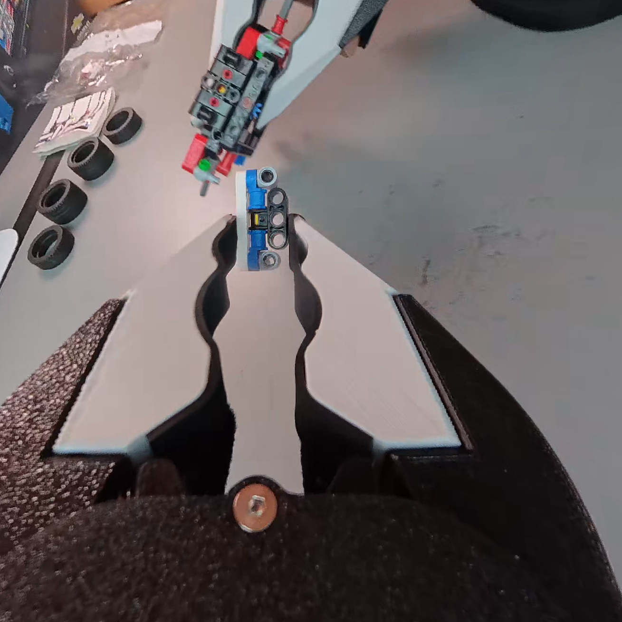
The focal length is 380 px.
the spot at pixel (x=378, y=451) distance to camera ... 3 inches
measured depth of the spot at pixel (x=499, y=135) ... 9 inches
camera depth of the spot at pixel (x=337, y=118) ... 11 inches
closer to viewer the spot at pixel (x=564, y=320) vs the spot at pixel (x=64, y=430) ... the spot at pixel (x=64, y=430)
